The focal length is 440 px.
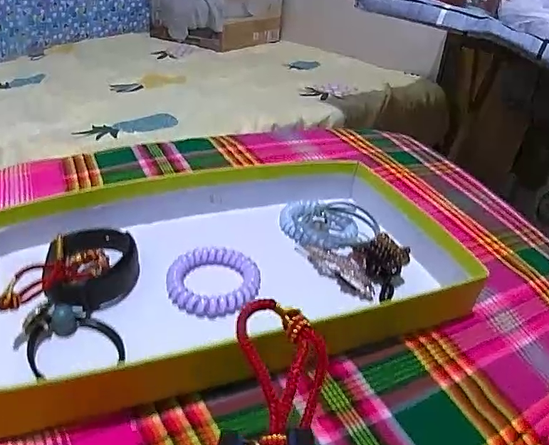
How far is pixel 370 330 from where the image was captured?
20.8cm

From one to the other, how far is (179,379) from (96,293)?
0.07 meters

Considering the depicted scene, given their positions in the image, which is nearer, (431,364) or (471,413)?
(471,413)

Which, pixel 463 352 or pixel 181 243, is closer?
pixel 463 352

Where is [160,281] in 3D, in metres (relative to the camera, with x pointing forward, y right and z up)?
(0.240, -0.064, -0.032)

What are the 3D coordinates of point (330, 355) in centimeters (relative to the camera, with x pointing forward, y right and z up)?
(20.8, 2.8, -6.5)

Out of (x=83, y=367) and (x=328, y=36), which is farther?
(x=328, y=36)

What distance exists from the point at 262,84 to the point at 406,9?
0.45 meters

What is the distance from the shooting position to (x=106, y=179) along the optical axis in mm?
347

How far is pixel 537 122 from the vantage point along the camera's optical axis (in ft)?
3.80

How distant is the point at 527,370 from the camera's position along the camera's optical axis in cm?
21.9

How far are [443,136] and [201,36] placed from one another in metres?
0.84

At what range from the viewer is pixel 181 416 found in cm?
16.9

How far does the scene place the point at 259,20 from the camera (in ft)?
4.69

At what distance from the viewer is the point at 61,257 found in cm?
21.6

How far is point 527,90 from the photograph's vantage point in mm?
1099

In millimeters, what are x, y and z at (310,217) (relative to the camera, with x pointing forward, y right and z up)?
(301, 25, 3)

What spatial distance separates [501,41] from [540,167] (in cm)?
86.7

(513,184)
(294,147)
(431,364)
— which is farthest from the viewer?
(513,184)

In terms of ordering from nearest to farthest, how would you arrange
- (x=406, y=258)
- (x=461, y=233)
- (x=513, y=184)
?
1. (x=406, y=258)
2. (x=461, y=233)
3. (x=513, y=184)

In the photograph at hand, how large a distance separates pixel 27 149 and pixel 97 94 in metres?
0.32

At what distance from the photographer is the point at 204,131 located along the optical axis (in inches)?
26.22

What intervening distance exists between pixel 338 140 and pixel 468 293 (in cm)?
27.6
